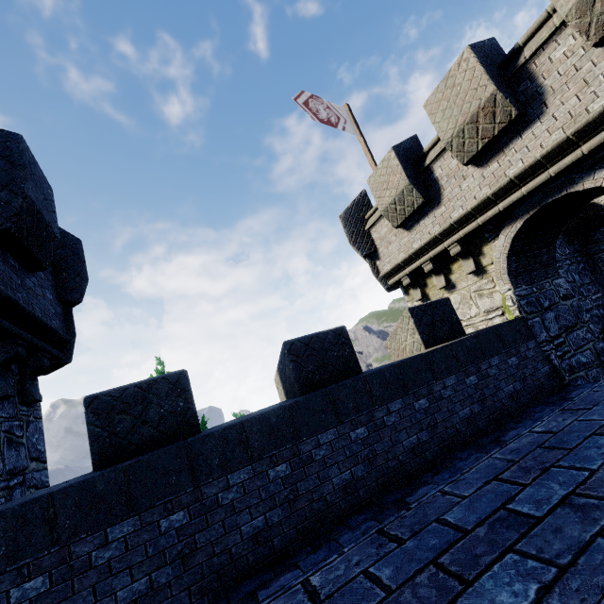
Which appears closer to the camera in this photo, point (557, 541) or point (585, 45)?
point (557, 541)

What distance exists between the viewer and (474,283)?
7.97 metres

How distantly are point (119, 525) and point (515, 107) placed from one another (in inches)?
352

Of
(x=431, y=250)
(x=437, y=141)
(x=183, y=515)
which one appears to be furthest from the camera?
(x=431, y=250)

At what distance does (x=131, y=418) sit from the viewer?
13.8 feet

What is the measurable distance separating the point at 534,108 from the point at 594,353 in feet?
18.9

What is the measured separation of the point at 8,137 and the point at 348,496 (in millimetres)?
7535

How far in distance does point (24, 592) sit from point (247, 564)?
7.11ft

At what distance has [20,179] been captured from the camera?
15.1 ft

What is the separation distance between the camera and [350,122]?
11.5 metres

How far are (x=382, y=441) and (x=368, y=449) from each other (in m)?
0.29

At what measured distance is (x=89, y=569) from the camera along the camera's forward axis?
3.12 m

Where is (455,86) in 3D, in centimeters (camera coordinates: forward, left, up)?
(641, -326, 458)

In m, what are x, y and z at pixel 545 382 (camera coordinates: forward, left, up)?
(6.38, -5.13, -1.70)

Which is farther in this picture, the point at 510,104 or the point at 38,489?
the point at 510,104

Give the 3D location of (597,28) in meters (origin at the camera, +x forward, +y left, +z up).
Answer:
(4.57, -4.48, 4.14)

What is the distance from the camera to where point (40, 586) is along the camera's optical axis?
2961mm

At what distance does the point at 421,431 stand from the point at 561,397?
11.1ft

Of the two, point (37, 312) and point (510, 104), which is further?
point (510, 104)

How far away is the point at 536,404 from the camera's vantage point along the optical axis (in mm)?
6059

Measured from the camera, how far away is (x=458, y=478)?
1.91 meters

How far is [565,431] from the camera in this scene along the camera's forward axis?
6.63 feet

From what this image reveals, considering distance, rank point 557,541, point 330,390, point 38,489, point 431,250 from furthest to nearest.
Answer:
point 431,250 > point 38,489 > point 330,390 > point 557,541
